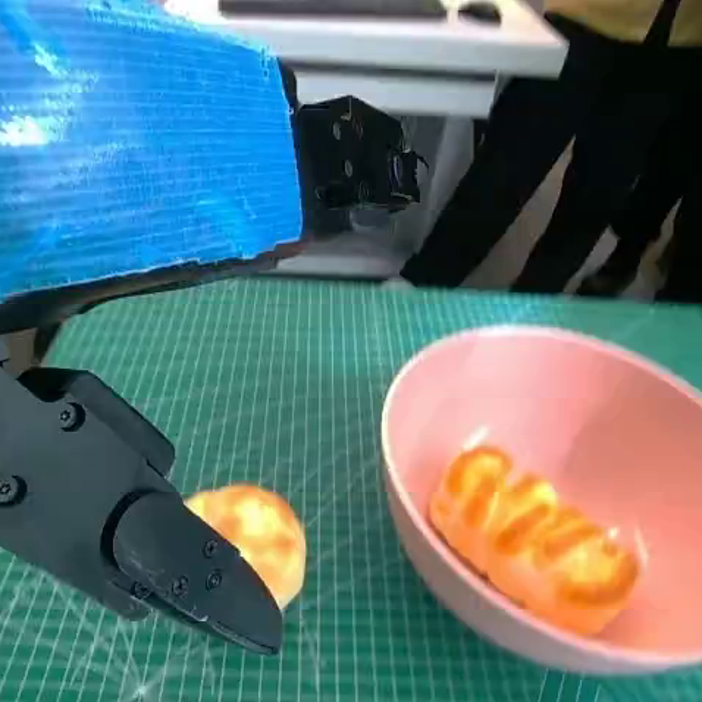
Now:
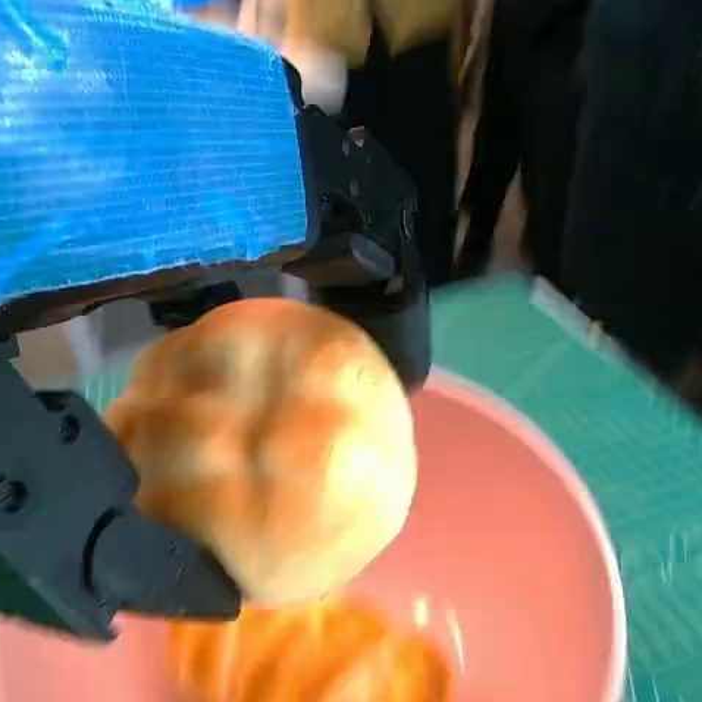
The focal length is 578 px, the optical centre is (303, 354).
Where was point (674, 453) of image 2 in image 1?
out of view
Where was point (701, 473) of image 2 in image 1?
out of view
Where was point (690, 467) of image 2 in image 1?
out of view
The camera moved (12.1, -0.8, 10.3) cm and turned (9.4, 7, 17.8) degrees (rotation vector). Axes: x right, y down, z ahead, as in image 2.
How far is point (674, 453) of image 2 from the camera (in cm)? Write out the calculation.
In image 1: out of view, so can't triangulate
Estimated depth ≈ 33.0 cm
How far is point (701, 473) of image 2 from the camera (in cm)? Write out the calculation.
In image 1: out of view, so can't triangulate
Estimated depth ≈ 31.6 cm
